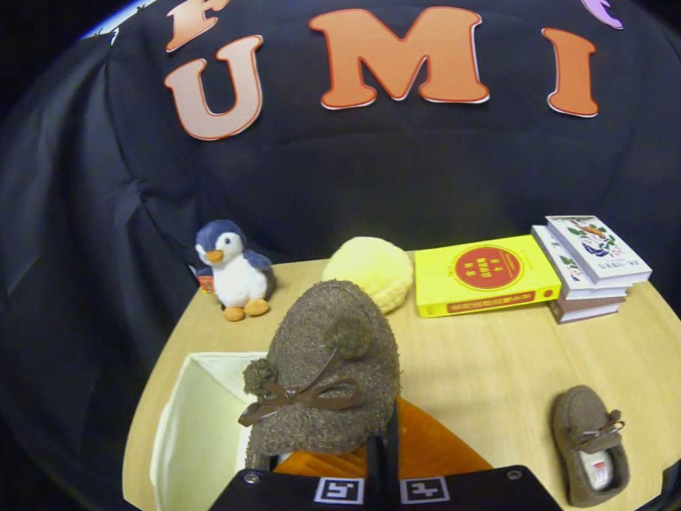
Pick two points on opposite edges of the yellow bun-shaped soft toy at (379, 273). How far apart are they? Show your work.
Physical span ≈ 15.0 cm
Edges: (337, 250), (408, 289)
Span in pixels = √((408 − 337)² + (289 − 250)²) = 81 px
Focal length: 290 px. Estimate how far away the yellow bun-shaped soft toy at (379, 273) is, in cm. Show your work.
Depth = focal length × physical span ÷ span in pixels = 290 × 15.0 ÷ 81 = 53.7 cm
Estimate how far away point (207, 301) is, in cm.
62.5
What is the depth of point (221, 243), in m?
0.483
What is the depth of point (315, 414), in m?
0.101
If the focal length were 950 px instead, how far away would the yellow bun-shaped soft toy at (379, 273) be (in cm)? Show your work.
Depth = focal length × physical span ÷ span in pixels = 950 × 15.0 ÷ 81 = 175.9 cm
